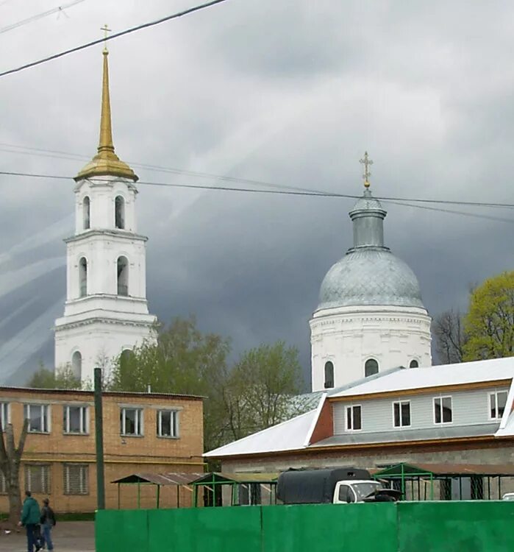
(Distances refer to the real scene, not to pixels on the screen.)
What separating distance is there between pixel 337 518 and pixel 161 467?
43.5 metres

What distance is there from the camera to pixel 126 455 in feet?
211

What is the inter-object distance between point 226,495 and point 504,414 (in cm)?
1424

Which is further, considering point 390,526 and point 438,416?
point 438,416

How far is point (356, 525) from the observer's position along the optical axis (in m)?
22.0

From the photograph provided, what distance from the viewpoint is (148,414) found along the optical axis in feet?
215

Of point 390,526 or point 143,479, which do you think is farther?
point 143,479

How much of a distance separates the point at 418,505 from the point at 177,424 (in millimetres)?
46646

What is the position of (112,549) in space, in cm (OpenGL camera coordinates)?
(-320, -607, -2920)

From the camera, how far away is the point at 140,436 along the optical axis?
213 feet

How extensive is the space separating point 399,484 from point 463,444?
147 inches

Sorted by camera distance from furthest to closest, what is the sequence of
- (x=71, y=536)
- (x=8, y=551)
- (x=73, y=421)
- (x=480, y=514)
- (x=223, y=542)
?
(x=73, y=421) → (x=71, y=536) → (x=8, y=551) → (x=223, y=542) → (x=480, y=514)

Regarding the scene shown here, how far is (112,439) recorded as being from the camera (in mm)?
63875

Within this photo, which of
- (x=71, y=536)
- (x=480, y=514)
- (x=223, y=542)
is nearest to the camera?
(x=480, y=514)

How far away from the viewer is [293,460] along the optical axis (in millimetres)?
56250

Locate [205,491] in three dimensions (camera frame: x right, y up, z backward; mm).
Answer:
(-2385, -9967, -60938)

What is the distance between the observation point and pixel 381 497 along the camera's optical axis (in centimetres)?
3066

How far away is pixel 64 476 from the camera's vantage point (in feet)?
205

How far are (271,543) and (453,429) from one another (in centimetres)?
2903

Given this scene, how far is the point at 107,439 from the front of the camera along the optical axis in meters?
63.7

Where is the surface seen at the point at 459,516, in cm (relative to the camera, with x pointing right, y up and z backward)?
(307, -363, -1991)

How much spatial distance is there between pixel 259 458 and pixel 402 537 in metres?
37.5
